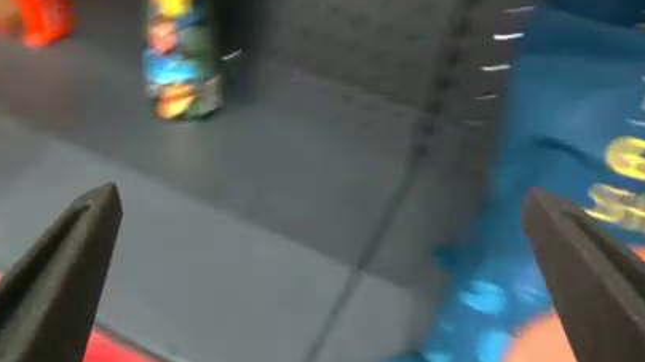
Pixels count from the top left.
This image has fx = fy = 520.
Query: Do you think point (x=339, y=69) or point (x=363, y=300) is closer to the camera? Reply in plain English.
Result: Of point (x=339, y=69) and point (x=363, y=300), the lower depth value goes to point (x=363, y=300).
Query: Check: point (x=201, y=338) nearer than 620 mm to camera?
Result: Yes
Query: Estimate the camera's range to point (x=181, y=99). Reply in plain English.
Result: The z-distance from the camera to point (x=181, y=99) is 462 mm.
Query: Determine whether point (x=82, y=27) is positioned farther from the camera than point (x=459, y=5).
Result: Yes
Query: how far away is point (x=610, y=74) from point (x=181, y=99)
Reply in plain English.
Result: Straight-line distance, point (x=181, y=99) to point (x=610, y=74): 327 mm.
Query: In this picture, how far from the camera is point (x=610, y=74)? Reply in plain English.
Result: The camera is separated from point (x=610, y=74) by 276 mm.
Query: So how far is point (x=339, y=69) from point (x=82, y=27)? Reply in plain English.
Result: Measured point to point, point (x=339, y=69) and point (x=82, y=27) are 290 mm apart.
